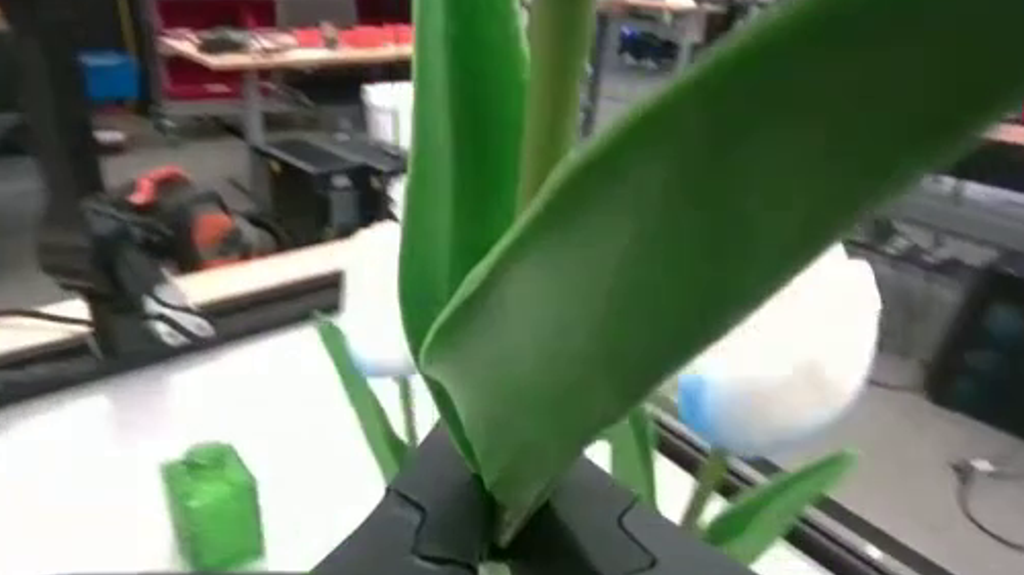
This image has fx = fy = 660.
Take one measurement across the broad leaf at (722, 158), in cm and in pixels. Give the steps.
Actual span ~ 1.7 cm
Opposite edges: (665, 91), (808, 260)
Span in pixels = sqrt((808 - 665)**2 + (260 - 91)**2) = 221 px
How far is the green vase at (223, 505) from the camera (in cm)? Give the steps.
Actual span ~ 5.8 cm
Opposite edges: (170, 516), (256, 499)
Span in pixels = sqrt((256 - 170)**2 + (516 - 499)**2) = 88 px
Depth = focal length * actual span / span in pixels = 660 * 5.8 / 88 = 43.5 cm
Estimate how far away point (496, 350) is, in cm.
7.1
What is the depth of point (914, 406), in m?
2.212
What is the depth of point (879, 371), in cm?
240.2
